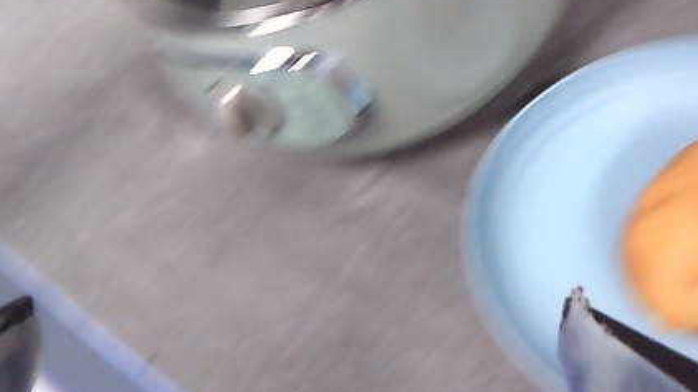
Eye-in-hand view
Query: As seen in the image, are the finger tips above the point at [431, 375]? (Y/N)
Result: Y
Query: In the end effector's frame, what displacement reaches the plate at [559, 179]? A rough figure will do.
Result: right by 13 centimeters / down by 7 centimeters / forward by 24 centimeters
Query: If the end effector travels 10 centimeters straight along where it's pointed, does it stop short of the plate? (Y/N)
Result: Y
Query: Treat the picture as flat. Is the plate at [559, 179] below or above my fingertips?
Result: above
